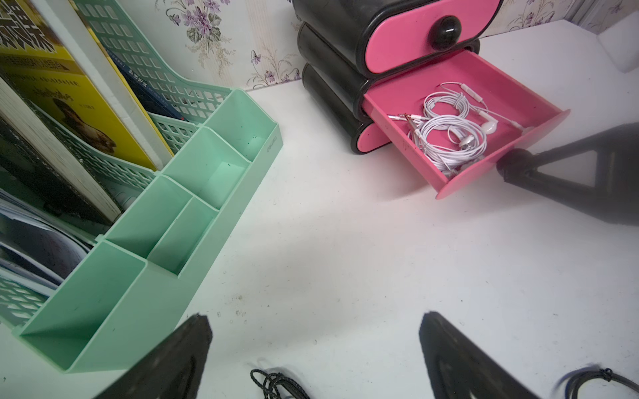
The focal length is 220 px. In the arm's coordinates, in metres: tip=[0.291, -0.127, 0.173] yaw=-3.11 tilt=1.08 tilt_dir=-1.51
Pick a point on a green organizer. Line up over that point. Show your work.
Green organizer: at (116, 306)
Going straight down, the gripper lands at: (326, 347)
Error right in the image ≈ -0.165 m
Error up in the image ≈ 0.023 m
Image right, in the arm's axes = (cos(yaw), sin(yaw)) = (cos(-3.11), sin(-3.11)) = (-1.000, -0.032)
Image up, in the arm's axes = (-sin(yaw), cos(yaw)) = (0.032, -1.000)
Move = error right * image right + error up * image up = -0.165 * (-1.000, -0.032) + 0.023 * (0.032, -1.000) = (0.166, -0.018) m
Goal = tip + move = (0.291, -0.127) + (0.166, -0.018) = (0.457, -0.145) m
Distance to move = sqrt(0.166^2 + (-0.018)^2) = 0.167 m
Already lined up (within 0.02 m)? 0.167 >= 0.02, so no
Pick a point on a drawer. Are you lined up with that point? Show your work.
Drawer: at (396, 96)
Going straight down, the gripper lands at: (326, 347)
Error right in the image ≈ 0.103 m
Error up in the image ≈ 0.259 m
Image right, in the arm's axes = (cos(yaw), sin(yaw)) = (cos(-3.11), sin(-3.11)) = (-1.000, -0.032)
Image up, in the arm's axes = (-sin(yaw), cos(yaw)) = (0.032, -1.000)
Move = error right * image right + error up * image up = 0.103 * (-1.000, -0.032) + 0.259 * (0.032, -1.000) = (-0.095, -0.262) m
Goal = tip + move = (0.291, -0.127) + (-0.095, -0.262) = (0.196, -0.389) m
Distance to move = sqrt((-0.095)^2 + (-0.262)^2) = 0.279 m
Lined up (within 0.02 m)? 0.279 >= 0.02, so no
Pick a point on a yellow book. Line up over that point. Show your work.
Yellow book: at (78, 108)
Going straight down, the gripper lands at: (326, 347)
Error right in the image ≈ -0.301 m
Error up in the image ≈ 0.235 m
Image right, in the arm's axes = (cos(yaw), sin(yaw)) = (cos(-3.11), sin(-3.11)) = (-1.000, -0.032)
Image up, in the arm's axes = (-sin(yaw), cos(yaw)) = (0.032, -1.000)
Move = error right * image right + error up * image up = -0.301 * (-1.000, -0.032) + 0.235 * (0.032, -1.000) = (0.309, -0.225) m
Goal = tip + move = (0.291, -0.127) + (0.309, -0.225) = (0.600, -0.352) m
Distance to move = sqrt(0.309^2 + (-0.225)^2) = 0.382 m
Already lined up (within 0.02 m)? 0.382 >= 0.02, so no
